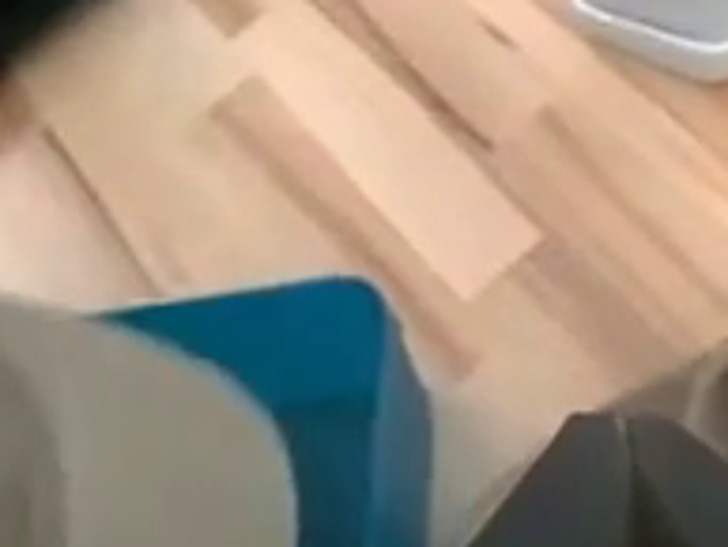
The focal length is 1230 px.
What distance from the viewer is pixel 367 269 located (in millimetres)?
506

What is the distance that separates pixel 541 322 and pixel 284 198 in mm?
139

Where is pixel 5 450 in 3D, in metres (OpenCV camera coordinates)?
(-0.083, 0.042, 0.300)

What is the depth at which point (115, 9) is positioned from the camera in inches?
25.66

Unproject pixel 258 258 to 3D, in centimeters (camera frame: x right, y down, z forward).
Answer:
(-4.3, -0.7, 53.1)

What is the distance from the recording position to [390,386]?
40.2cm

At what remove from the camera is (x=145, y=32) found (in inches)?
24.97

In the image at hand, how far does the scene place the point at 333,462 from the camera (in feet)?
1.501

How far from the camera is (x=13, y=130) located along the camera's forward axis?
63.3 cm

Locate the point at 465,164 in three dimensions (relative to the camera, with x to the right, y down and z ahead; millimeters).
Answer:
(44, -46, 514)

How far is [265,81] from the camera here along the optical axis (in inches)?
22.95

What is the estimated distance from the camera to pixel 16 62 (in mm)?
660

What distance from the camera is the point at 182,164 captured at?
57.6 centimetres
